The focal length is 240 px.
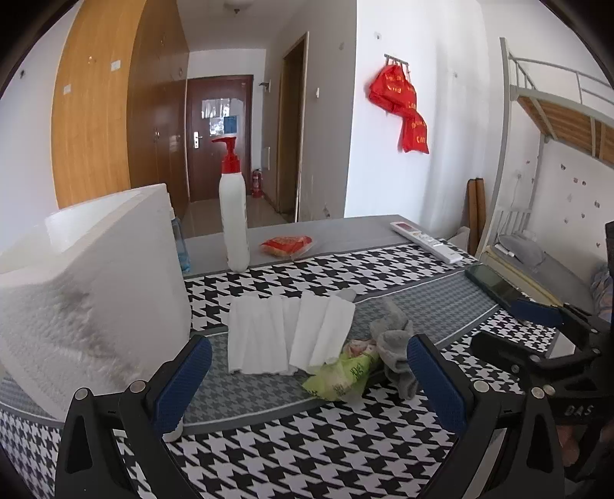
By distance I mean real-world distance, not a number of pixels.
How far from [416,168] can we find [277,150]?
1691mm

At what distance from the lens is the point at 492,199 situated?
1.022m

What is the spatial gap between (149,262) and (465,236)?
7.552 ft

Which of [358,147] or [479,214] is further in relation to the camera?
[479,214]

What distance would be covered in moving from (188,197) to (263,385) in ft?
12.294

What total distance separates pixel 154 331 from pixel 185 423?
8.6cm

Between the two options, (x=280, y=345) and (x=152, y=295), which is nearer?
(x=152, y=295)

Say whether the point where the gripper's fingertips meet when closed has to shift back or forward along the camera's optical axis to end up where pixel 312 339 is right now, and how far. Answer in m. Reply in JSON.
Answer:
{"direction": "forward", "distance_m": 0.091}

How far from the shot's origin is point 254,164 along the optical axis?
3.468 m

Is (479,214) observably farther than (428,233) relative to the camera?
Yes

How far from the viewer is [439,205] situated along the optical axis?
1.740 metres

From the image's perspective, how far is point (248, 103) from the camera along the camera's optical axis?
291.6 centimetres

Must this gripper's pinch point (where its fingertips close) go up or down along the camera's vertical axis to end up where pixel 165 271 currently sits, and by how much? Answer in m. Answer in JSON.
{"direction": "up", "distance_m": 0.031}

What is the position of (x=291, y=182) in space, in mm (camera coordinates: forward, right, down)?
(2689, -206, -1011)

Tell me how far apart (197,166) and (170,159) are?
1.273 meters

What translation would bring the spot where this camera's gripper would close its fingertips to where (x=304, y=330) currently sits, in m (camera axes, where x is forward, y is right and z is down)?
(0.100, -0.004, 0.028)

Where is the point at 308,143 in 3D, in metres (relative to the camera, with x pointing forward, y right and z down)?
(1.759, -0.003, -1.021)

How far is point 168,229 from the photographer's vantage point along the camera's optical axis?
0.640 feet

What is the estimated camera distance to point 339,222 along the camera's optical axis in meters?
0.556

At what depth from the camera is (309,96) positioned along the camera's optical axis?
1574 mm

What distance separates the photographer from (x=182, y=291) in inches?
9.10

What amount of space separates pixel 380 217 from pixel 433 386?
0.589m

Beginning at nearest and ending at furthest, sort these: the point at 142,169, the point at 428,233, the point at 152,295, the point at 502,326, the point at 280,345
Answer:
the point at 152,295 < the point at 280,345 < the point at 502,326 < the point at 428,233 < the point at 142,169

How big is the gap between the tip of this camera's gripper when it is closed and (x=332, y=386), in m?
0.070

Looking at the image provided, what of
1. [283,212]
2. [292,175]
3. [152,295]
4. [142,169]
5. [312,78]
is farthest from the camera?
[283,212]

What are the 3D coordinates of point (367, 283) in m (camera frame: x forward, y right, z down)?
(0.341, 0.087, 0.024)

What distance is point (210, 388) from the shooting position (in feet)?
0.600
